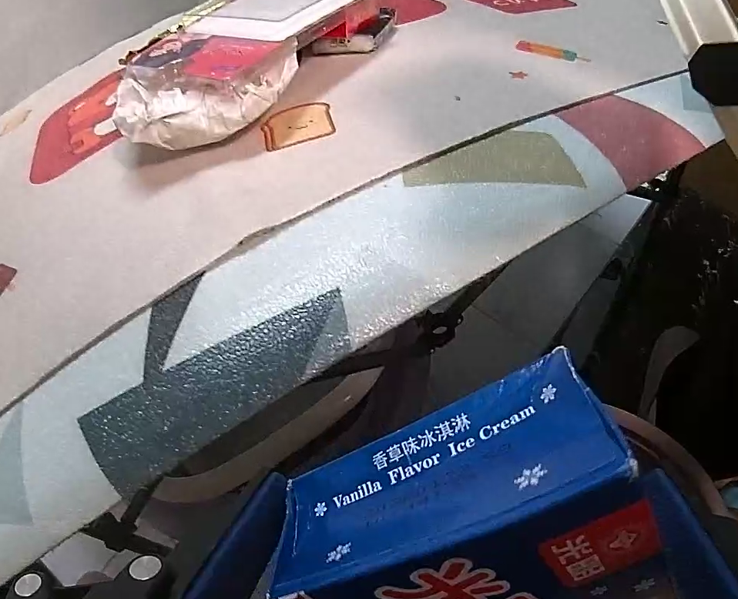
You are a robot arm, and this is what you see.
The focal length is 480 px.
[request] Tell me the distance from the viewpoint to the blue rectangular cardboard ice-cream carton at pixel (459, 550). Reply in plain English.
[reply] The depth at the blue rectangular cardboard ice-cream carton at pixel (459, 550) is 82 millimetres.
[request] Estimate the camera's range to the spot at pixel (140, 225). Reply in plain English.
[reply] The distance between the lens and the spot at pixel (140, 225) is 220 millimetres.
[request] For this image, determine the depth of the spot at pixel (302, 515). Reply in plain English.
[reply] The camera sees the spot at pixel (302, 515) at a depth of 112 millimetres.
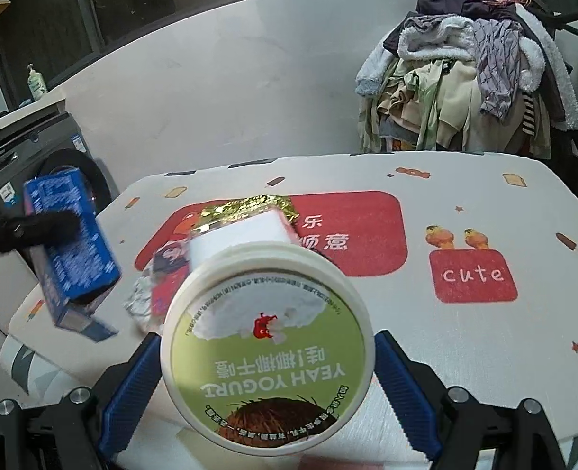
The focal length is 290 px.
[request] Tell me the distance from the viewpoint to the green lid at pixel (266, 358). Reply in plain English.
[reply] The depth at the green lid at pixel (266, 358) is 95 millimetres.
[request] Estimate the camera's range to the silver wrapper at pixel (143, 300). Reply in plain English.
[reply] The distance between the lens and the silver wrapper at pixel (143, 300) is 266 millimetres.
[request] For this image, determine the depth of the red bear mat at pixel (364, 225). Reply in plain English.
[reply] The camera sees the red bear mat at pixel (364, 225) at a depth of 358 millimetres.
